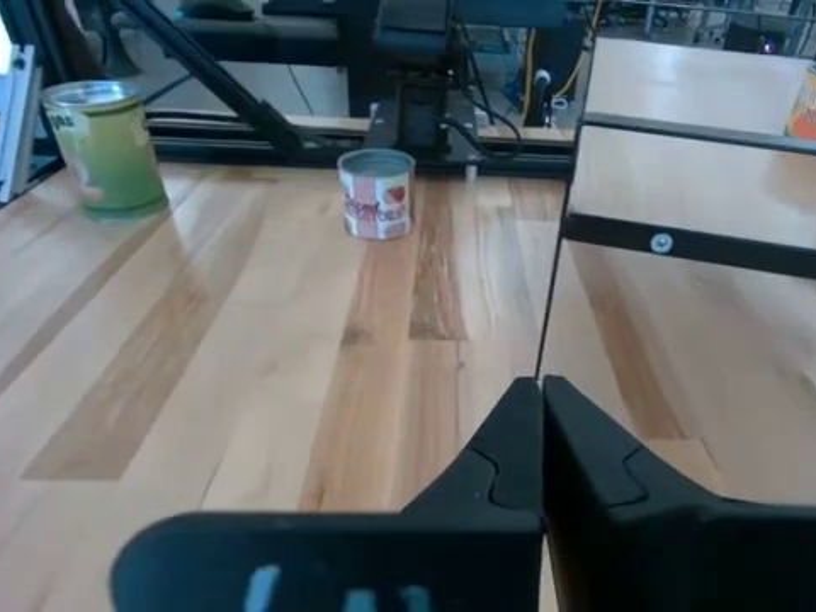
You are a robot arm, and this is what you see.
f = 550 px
[request] Quick question, how long is the green-labelled can located at (x=92, y=107)?
[reply] approx. 0.115 m
[request] Depth of the green-labelled can located at (x=92, y=107) from the viewer?
[reply] approx. 0.421 m
